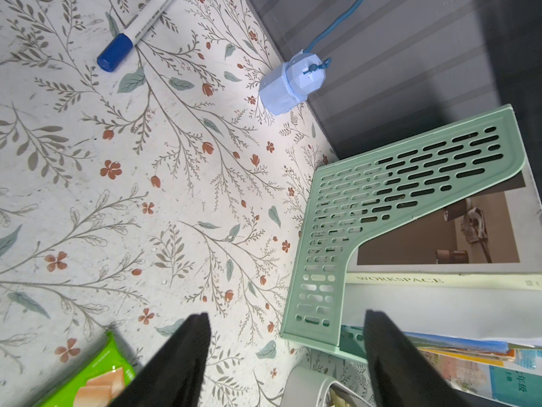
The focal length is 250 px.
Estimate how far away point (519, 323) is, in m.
0.21
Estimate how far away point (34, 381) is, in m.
0.17
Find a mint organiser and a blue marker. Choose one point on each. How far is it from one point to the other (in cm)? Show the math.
Mint organiser: pixel (377, 190), depth ≈ 34.1 cm
Blue marker: pixel (126, 39), depth ≈ 24.7 cm
Gap in the image plane ≈ 31.7 cm
Depth gap = 34.1 - 24.7 = 9.4 cm
Distance = sqrt(gap in the image plane^2 + depth gap^2) = sqrt(31.7^2 + 9.4^2) = 33.1 cm
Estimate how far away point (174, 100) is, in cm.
28.7
